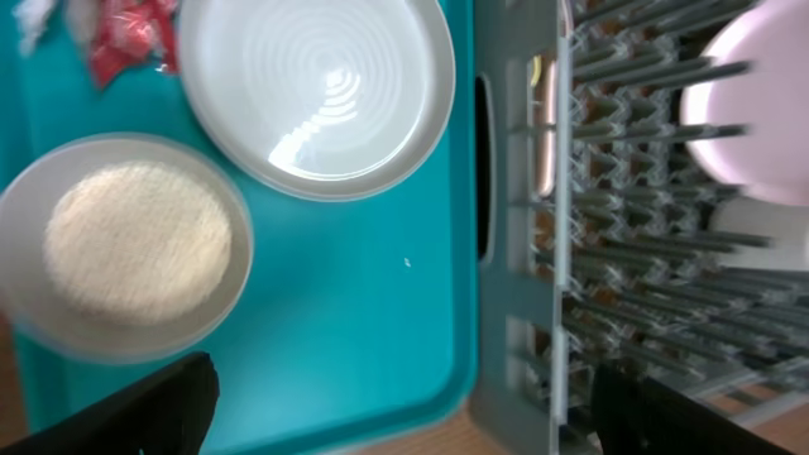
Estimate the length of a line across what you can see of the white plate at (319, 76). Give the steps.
Real span ~ 18.2 cm
Edge pixels: (190, 100), (451, 100)
Span in pixels = 451 - 190 = 261 px
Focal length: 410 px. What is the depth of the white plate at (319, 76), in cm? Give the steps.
Distance = focal length * real span / span in pixels = 410 * 18.2 / 261 = 28.6 cm
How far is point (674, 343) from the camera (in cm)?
43.8
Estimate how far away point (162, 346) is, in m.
0.232
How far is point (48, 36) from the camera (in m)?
0.231
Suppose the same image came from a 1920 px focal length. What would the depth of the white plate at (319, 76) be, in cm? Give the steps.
Distance = focal length * real span / span in pixels = 1920 * 18.2 / 261 = 133.9 cm
